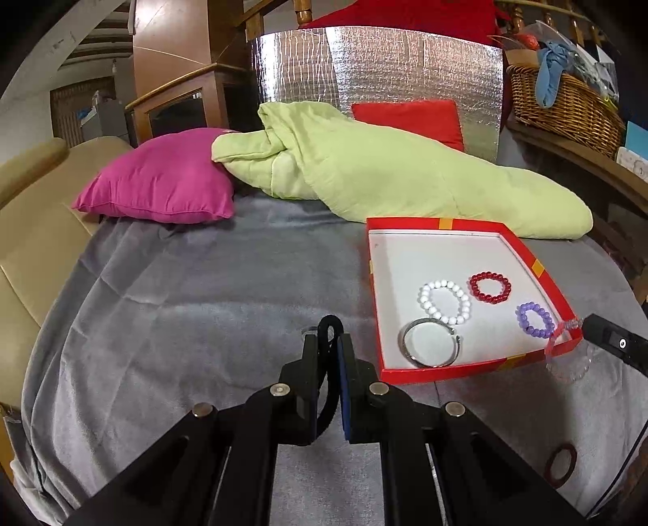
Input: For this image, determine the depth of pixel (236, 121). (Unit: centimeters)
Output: Roughly 76.3 centimeters.
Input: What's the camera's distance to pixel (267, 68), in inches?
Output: Maybe 27.6 inches.
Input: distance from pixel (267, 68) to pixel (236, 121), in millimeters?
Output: Around 261 millimeters.
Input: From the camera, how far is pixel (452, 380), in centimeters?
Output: Looks like 20.0 centimeters.
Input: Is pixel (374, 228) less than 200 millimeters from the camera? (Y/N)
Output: N
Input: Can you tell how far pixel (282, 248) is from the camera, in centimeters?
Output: 40.2 centimeters.
